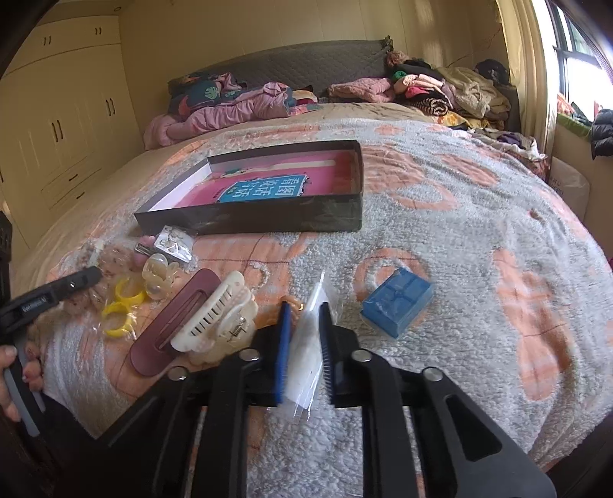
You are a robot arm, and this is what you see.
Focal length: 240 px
Judging by eye, the spot at (316, 365) is 12.2 cm from the camera.
The distance separating the spot at (289, 251) and the spot at (235, 110) is roughly 135.6 cm.
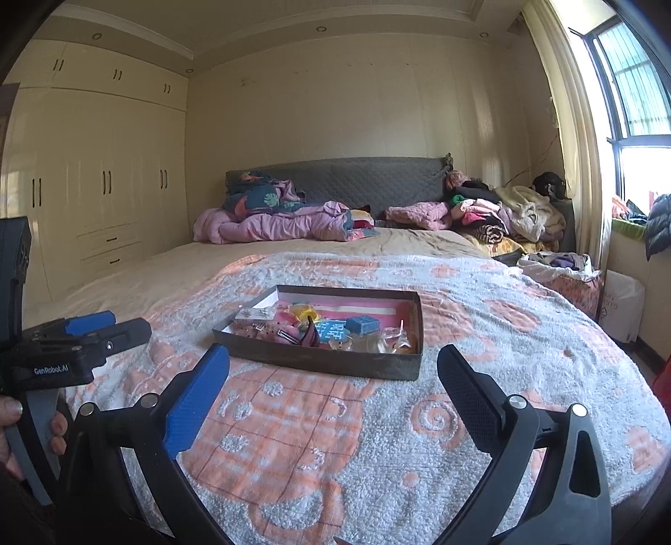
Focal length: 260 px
Judging by eye, the spot at (480, 203) is 150.1 cm from the camera.
The distance separating the spot at (277, 144) and the spot at (271, 216) is roughly 123.5 cm.
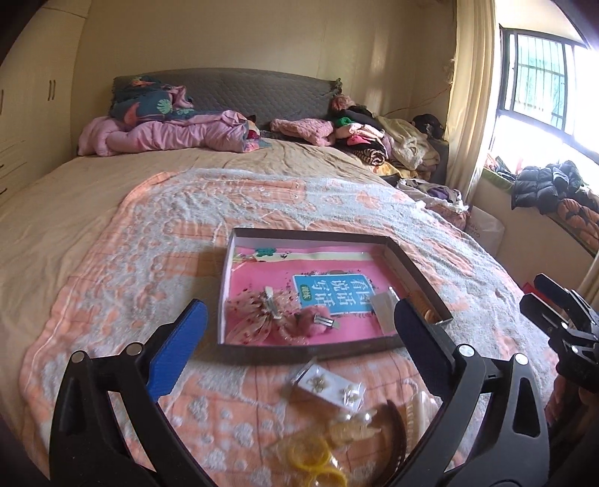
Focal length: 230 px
Judging by eye, the spot at (433, 233) is 58.2 cm from the camera.
The distance separating the spot at (433, 233) and the spot at (480, 272) is roughly 18.9 cm.
